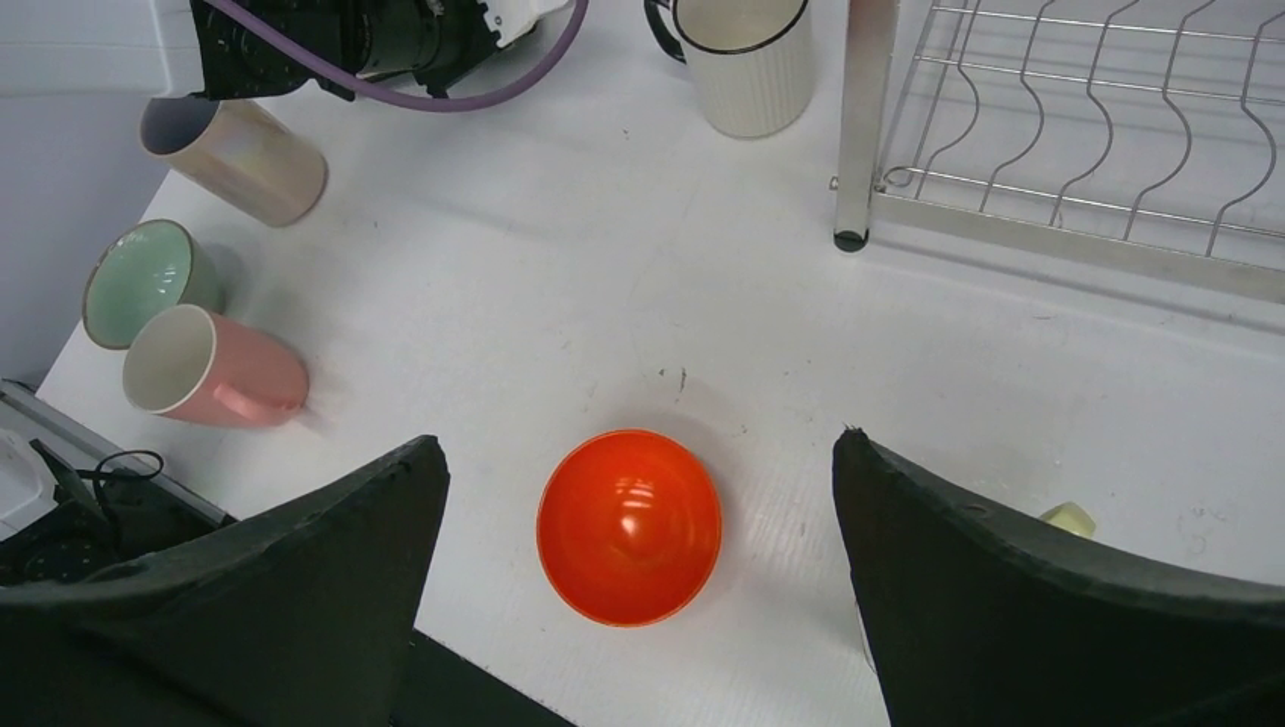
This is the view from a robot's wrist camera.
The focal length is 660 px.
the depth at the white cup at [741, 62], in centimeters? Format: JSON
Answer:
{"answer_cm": 41.7}
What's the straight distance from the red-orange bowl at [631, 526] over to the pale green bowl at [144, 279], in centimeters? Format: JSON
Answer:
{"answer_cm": 50.8}
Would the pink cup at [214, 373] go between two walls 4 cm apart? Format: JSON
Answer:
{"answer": false}
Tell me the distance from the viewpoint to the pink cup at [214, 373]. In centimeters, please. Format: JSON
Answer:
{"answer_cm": 44.9}
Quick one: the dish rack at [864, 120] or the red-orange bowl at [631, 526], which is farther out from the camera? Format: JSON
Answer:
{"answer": "red-orange bowl"}
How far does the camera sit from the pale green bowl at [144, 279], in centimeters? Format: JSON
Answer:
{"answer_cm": 58.5}
